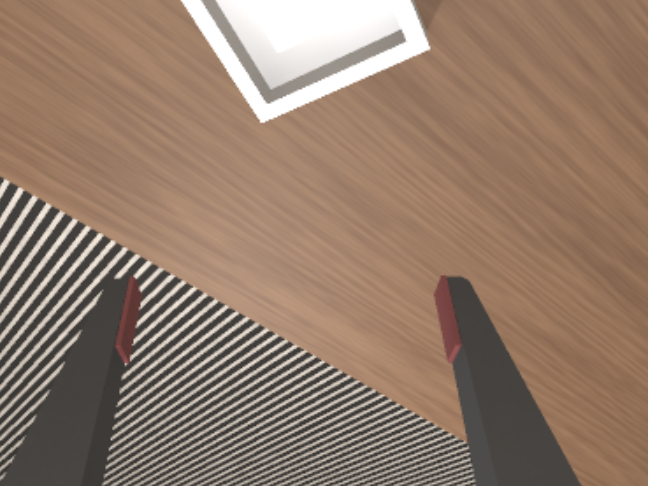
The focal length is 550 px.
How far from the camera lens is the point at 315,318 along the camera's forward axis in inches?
14.95

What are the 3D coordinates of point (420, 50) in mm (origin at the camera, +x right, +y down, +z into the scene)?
(39, -79, 225)

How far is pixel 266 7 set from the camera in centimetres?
22.9

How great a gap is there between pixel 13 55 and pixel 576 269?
32.6cm

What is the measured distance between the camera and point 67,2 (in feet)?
0.76

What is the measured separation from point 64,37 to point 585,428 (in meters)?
0.46

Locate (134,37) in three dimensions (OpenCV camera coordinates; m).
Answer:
(-0.088, -0.095, 0.243)

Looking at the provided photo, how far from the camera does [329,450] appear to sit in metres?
2.51

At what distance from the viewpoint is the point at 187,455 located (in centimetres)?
265.3

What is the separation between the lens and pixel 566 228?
0.31 meters

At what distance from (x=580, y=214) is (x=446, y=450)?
233.5 cm

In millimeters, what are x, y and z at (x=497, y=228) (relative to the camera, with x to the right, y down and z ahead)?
(96, -8, 315)

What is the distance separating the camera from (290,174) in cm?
29.5

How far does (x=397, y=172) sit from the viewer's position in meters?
0.29

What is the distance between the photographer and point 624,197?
29.5cm
